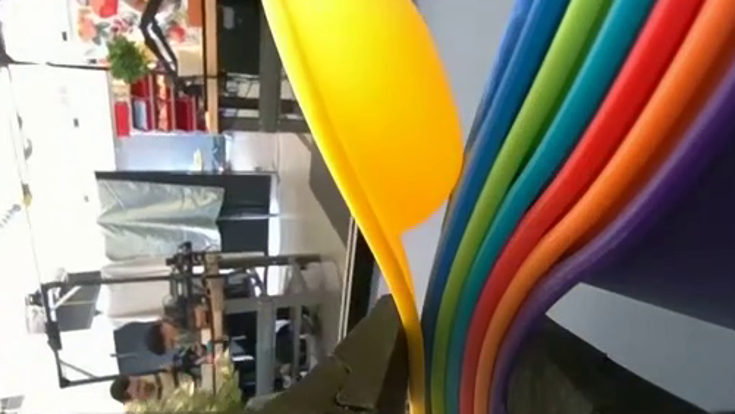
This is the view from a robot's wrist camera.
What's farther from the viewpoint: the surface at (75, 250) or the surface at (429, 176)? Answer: The surface at (75, 250).
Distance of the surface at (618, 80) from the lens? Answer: About 0.06 m.
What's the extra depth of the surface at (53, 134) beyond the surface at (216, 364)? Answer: About 0.94 m.
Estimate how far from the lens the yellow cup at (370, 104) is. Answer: About 0.09 m.
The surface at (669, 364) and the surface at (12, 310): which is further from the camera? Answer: The surface at (12, 310).
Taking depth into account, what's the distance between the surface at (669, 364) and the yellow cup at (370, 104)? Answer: About 0.15 m.
